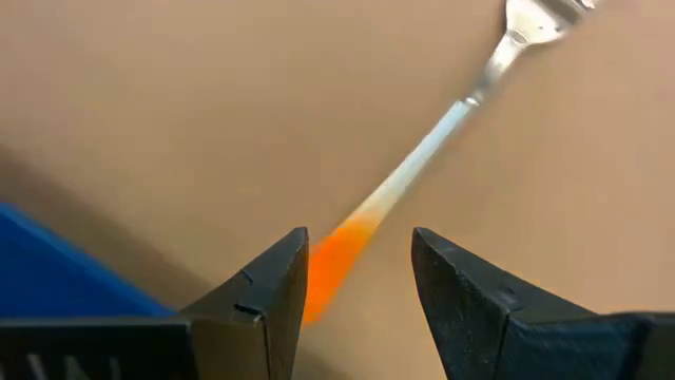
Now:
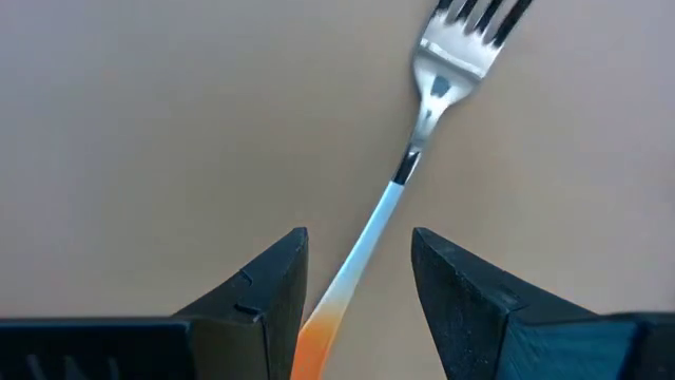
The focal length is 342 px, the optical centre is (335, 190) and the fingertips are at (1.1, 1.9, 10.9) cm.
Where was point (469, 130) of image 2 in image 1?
[548, 81]
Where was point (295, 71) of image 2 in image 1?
out of view
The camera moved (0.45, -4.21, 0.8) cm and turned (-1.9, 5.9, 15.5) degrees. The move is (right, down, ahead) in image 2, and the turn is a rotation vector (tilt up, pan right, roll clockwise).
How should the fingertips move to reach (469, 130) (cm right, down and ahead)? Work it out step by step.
Same point in image 1: (548, 81)
Lens distortion: small
Without the rotation = (548, 81) rotated by (1.9, -5.9, -15.5) degrees = (469, 28)
Parallax in y = 28 − 130 = -102 px
Pixels from centre = 28 − 190 = -162 px
Depth = (focal length × move down − pixels from centre × move ahead) ÷ parallax = (342 × (-4.21) − (-162) × 0.8) ÷ (-102) = (-1439.82 − (-129.6)) ÷ (-102) = -1310.22 ÷ (-102) = 12.8 cm
Right of the camera = (x − centre x) × depth ÷ focal length = (469 − 335) × 12.8 ÷ 342 = 5.0 cm
Down from the camera = (y − centre y) × depth ÷ focal length = (130 − 190) × 12.8 ÷ 342 = -2.2 cm
From the fingertips = (right, down, depth) − fingertips = (5.0, -2.2, 12.8) − (1.1, 1.9, 10.9) = (3.9, -4.1, 1.9) cm
Would the fingertips close on that exact spot? no
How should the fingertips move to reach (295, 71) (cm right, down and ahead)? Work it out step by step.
Same point in image 1: out of view, so can't triangulate
Estimated depth ≈ 11.9 cm
Right of the camera = (x − centre x) × depth ÷ focal length = (295 − 335) × 11.9 ÷ 342 = -1.4 cm
Down from the camera = (y − centre y) × depth ÷ focal length = (71 − 190) × 11.9 ÷ 342 = -4.1 cm
From the fingertips = (right, down, depth) − fingertips = (-1.4, -4.1, 11.9) − (1.1, 1.9, 10.9) = (-2.5, -6.0, 1.0) cm
Would the fingertips close on that exact spot? no
